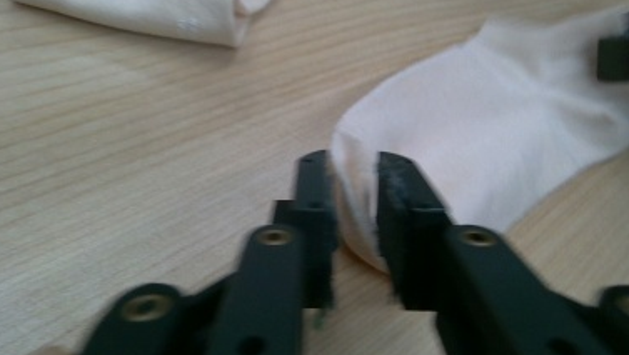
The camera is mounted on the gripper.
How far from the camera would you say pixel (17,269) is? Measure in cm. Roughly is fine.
About 9 centimetres.
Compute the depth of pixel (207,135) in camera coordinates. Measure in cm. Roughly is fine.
That's 13 centimetres.
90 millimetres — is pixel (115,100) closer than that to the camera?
nope
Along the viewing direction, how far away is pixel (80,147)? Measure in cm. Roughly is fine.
Its depth is about 11 centimetres.
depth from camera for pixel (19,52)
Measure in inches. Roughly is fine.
About 5 inches from the camera.
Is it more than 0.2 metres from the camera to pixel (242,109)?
nope
